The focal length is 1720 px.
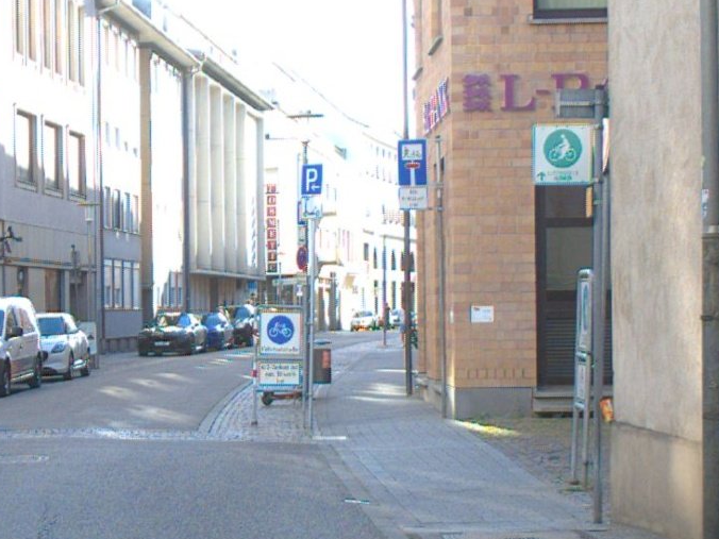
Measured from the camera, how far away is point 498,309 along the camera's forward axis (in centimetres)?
2408

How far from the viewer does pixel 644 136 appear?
12.0 m

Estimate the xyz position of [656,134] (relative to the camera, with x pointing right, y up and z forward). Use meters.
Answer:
(1.93, 0.84, 11.56)

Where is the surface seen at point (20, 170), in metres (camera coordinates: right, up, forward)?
(-9.66, 2.70, 48.49)

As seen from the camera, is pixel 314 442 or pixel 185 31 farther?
pixel 185 31

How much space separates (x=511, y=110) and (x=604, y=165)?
11571 mm

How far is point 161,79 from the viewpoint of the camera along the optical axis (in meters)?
69.8

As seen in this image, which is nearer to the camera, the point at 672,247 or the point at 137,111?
the point at 672,247

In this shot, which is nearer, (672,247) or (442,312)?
(672,247)

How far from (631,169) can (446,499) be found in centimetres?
348

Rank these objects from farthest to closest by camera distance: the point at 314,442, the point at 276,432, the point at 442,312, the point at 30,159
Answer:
1. the point at 30,159
2. the point at 442,312
3. the point at 276,432
4. the point at 314,442

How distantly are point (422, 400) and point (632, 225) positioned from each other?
16264 millimetres

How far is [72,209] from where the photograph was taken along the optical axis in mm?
54676

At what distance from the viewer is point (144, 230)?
67.8 metres

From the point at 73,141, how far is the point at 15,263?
8607mm

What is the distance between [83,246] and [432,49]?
30633 millimetres

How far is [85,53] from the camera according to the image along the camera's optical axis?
56777mm

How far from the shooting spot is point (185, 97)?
2951 inches

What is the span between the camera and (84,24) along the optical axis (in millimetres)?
56818

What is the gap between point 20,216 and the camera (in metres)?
48.5

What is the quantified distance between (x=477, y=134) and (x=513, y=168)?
2.18 feet

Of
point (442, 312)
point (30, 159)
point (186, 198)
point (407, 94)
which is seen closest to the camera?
point (442, 312)

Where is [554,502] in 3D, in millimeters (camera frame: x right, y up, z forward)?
(1558, -1791, 14098)
